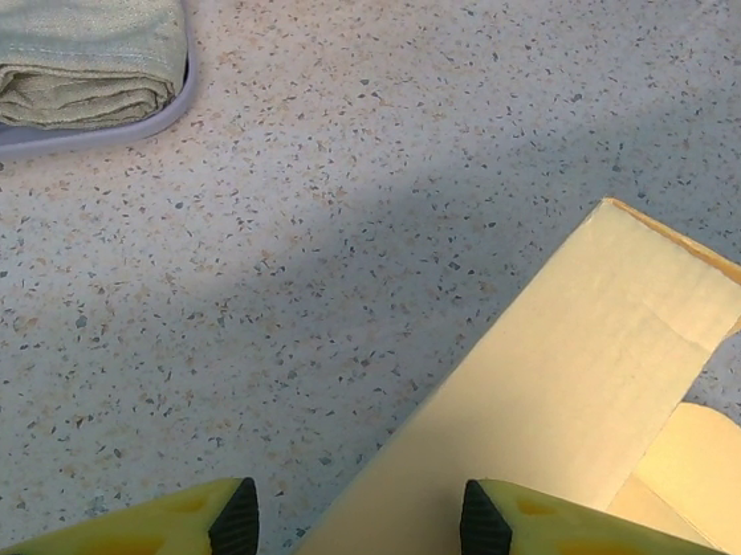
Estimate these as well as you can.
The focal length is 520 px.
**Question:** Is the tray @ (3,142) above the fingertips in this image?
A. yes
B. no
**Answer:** A.

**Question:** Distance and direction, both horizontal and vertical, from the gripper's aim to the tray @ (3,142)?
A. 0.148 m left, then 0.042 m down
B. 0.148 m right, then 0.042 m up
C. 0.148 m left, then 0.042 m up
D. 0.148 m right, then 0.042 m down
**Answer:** C.

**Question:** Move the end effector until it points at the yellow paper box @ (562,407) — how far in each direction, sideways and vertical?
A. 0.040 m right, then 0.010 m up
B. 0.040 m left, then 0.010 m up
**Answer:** A.

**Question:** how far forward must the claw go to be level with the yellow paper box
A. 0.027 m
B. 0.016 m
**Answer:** B.

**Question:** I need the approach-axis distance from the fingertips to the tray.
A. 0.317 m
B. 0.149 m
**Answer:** B.

